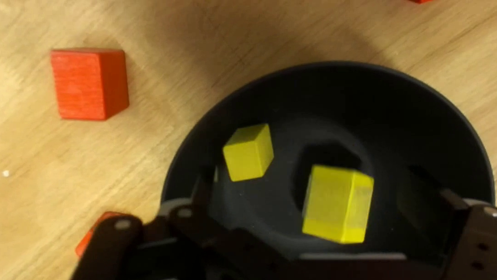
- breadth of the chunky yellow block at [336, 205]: 3.8 centimeters
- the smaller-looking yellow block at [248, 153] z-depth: 18.8 centimeters
